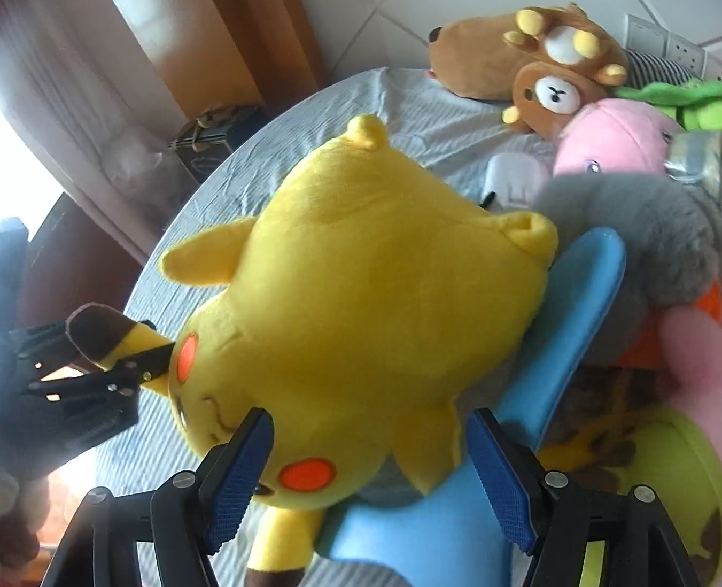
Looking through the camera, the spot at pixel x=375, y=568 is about 17 centimetres away.
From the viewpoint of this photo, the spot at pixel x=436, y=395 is 13 centimetres away.
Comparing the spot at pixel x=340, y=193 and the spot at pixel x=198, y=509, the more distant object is the spot at pixel x=340, y=193.
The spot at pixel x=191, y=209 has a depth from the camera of 45 centimetres.
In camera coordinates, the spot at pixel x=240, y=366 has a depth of 13 centimetres.
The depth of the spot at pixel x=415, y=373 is 13 centimetres.
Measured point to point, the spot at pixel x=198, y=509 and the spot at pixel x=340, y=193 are 12 centimetres apart.
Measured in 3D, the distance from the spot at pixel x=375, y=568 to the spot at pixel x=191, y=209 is 51 centimetres.
